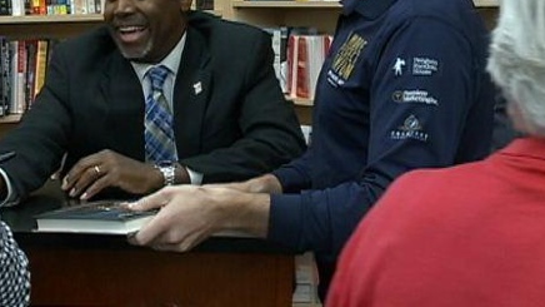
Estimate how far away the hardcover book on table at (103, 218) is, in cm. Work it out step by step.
Edges: (36, 218), (150, 218)
Physical span ≈ 18.9 cm
Apparent span = 150 - 36 = 114 px
Focal length ≈ 1050 px
Distance = focal length × physical span / apparent span = 1050 × 18.9 / 114 = 174.1 cm
